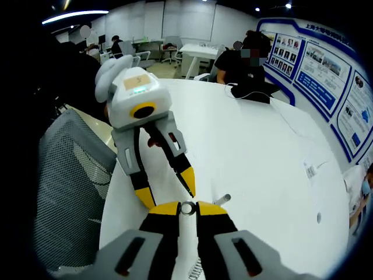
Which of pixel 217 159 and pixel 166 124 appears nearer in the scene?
pixel 166 124

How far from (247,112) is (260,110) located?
93 millimetres

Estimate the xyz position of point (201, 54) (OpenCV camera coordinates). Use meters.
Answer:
(0.184, -1.284, 1.419)

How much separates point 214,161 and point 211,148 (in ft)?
0.125

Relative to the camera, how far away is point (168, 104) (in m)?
0.130

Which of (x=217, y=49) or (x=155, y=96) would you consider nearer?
(x=155, y=96)

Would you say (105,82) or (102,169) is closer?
(105,82)

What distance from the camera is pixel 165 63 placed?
3.219 m

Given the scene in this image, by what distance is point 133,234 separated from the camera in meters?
0.047

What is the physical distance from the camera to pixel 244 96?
1.596 feet

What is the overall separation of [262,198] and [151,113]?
275 mm

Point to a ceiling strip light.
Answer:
(76, 14)

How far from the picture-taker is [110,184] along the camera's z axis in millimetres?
210

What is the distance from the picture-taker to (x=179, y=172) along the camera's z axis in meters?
0.167

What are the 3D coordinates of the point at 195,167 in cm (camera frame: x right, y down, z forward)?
(1.6, 5.0, 26.1)

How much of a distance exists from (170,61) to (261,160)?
154.95 inches

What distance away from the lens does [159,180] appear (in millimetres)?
232

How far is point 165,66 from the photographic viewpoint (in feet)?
9.658
